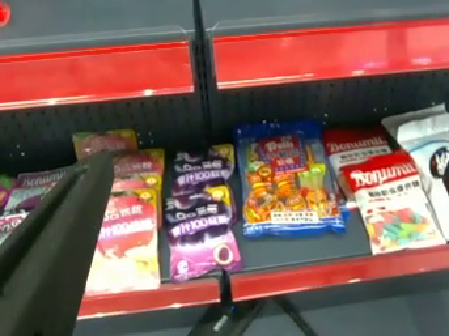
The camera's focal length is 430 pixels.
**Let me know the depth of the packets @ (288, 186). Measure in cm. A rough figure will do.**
Roughly 70 cm.

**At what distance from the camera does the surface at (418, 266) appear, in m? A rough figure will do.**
Roughly 0.66 m.

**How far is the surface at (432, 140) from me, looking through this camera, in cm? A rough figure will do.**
Roughly 72 cm.

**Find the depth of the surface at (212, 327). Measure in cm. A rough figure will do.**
Roughly 93 cm.

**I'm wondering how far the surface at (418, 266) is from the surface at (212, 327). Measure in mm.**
Roughly 471 mm.

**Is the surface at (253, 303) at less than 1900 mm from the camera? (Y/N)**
Y.

